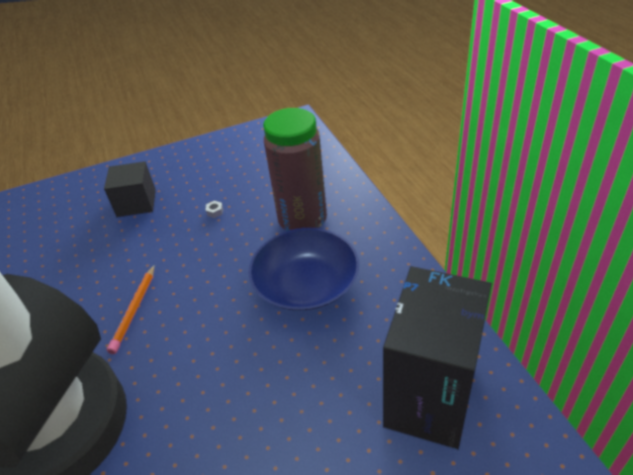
**Of the two, the block seen at x=130, y=189 and the jar seen at x=296, y=168, which is closest to the camera?**
jar

**Depth estimate for the bowl seen at x=304, y=268, please. [cm] Just the number.**
61.6

**The surface at x=398, y=423 or the pencil seen at x=131, y=313, farther from camera?**
pencil seen at x=131, y=313

**depth of the surface at x=82, y=420
[cm] Just the number.**
46.8

